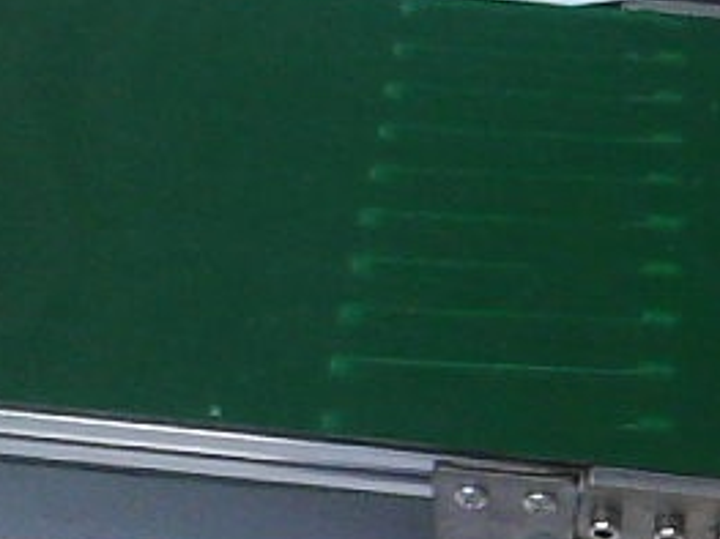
How far off is the surface at <491, 534> from the surface at <217, 537> (centimetres)? Round it.
Around 8cm.

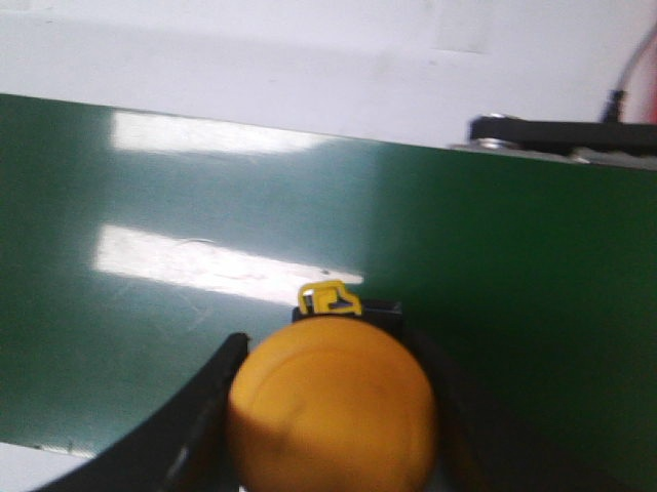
How far off is the surface at <408, 259> from the surface at <190, 208> (centimetres)? Round it.
Around 9cm.

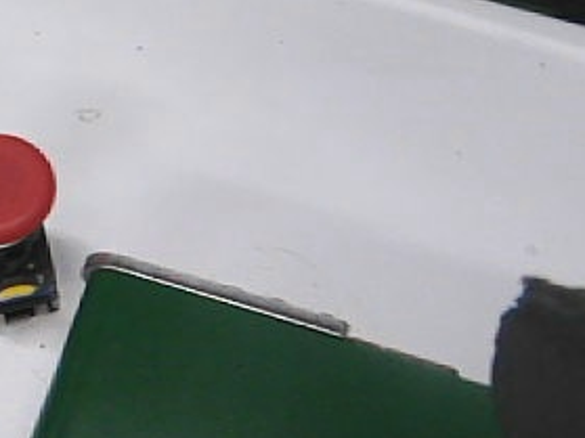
How far off is the surface at <575, 219> from the surface at <229, 74> (centimetres)? Round it.
Around 15cm.

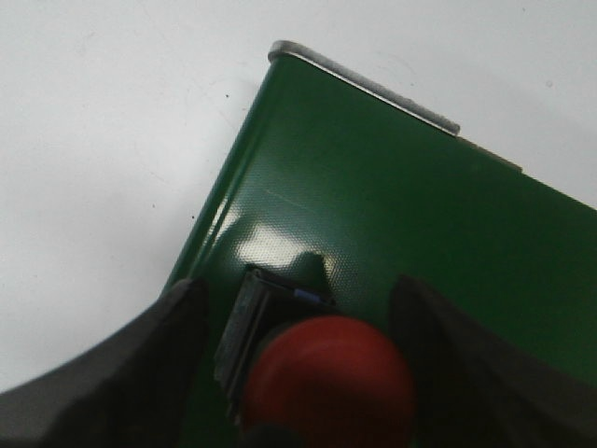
How far off is the surface at <535, 430> from the surface at <56, 277> (centimetres)? Round it.
Around 22cm.

